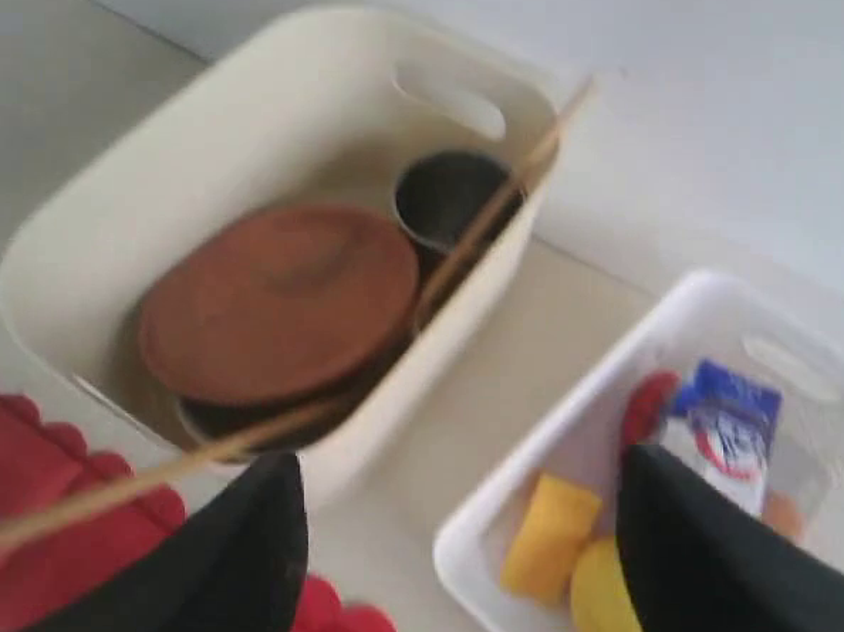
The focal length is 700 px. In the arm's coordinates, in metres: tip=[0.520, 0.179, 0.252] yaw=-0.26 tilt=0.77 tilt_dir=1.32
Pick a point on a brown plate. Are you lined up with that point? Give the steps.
Brown plate: pixel (277, 294)
Where the gripper would land if it went straight down: (450, 564)
Offset right in the image ≈ -0.094 m
Offset up in the image ≈ 0.137 m
Image right, in the arm's axes = (cos(yaw), sin(yaw)) = (cos(-0.26), sin(-0.26)) = (0.966, -0.257)
Image up, in the arm's axes = (-sin(yaw), cos(yaw)) = (0.257, 0.966)
Move = offset right × image right + offset up × image up = -0.094 × (0.966, -0.257) + 0.137 × (0.257, 0.966) = (-0.056, 0.157) m
New position = tip + move = (0.520, 0.179) + (-0.056, 0.157) = (0.464, 0.336) m
Distance to move = √((-0.056)² + 0.157²) = 0.167 m
Lined up (within 0.02 m)? 0.167 ≥ 0.02, so no
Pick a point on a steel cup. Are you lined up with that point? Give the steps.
Steel cup: pixel (452, 196)
Where the gripper would land if it went straight down: (450, 564)
Offset right in the image ≈ -0.001 m
Offset up in the image ≈ 0.198 m
Image right, in the arm's axes = (cos(yaw), sin(yaw)) = (cos(-0.26), sin(-0.26)) = (0.966, -0.257)
Image up, in the arm's axes = (-sin(yaw), cos(yaw)) = (0.257, 0.966)
Move = offset right × image right + offset up × image up = -0.001 × (0.966, -0.257) + 0.198 × (0.257, 0.966) = (0.050, 0.192) m
New position = tip + move = (0.520, 0.179) + (0.050, 0.192) = (0.570, 0.371) m
Distance to move = √(0.050² + 0.192²) = 0.198 m
Lined up (within 0.02 m)? 0.198 ≥ 0.02, so no
